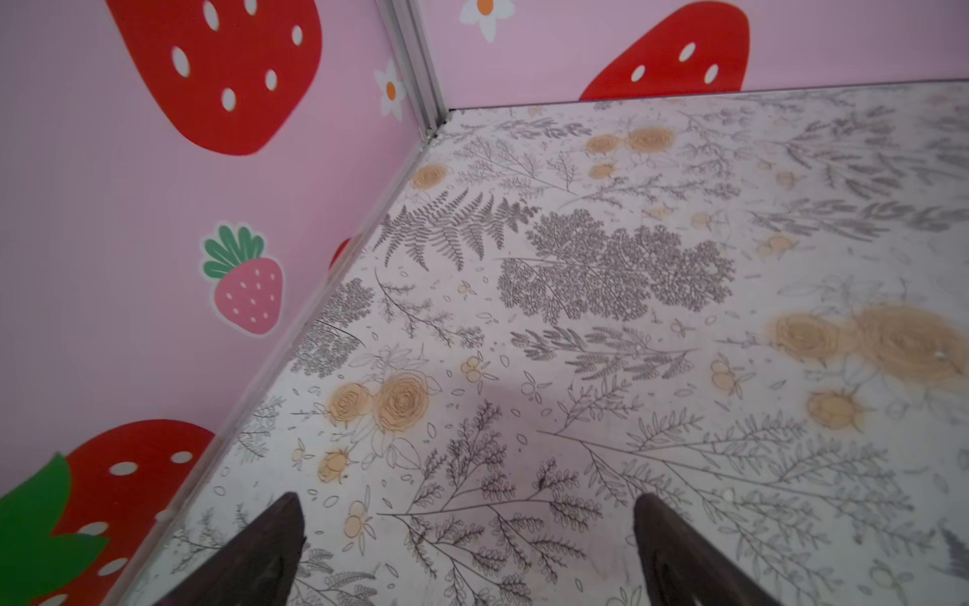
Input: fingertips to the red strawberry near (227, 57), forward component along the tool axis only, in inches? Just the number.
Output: 10.8
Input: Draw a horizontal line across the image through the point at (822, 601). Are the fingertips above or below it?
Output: above
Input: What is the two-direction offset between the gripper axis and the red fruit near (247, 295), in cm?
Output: left 20.3, then down 3.7
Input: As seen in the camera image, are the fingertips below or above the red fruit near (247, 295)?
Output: below
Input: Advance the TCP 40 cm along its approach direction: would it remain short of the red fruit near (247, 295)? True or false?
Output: false
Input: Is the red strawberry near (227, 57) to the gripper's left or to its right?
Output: left
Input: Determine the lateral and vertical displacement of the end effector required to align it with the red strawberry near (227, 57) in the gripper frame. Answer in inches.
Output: left 7.6, then up 5.5
